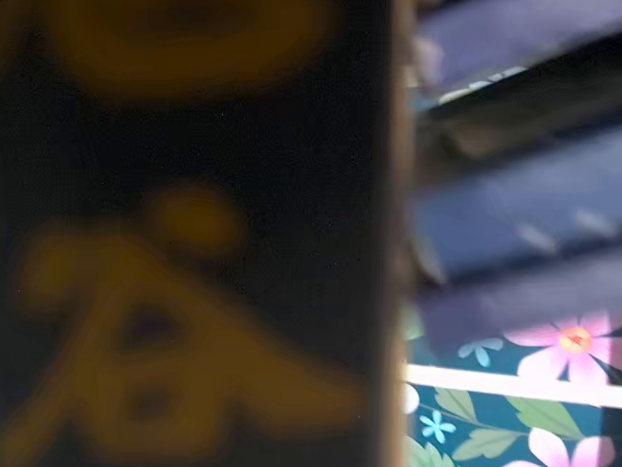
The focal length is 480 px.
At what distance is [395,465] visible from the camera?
0.210ft

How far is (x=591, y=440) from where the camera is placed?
1.437 feet

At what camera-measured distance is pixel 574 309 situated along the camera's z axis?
0.059 m

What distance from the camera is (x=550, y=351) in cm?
41.6

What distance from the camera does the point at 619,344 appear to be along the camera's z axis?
404 mm

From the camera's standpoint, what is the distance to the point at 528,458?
45.6 centimetres

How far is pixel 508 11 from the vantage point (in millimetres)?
55
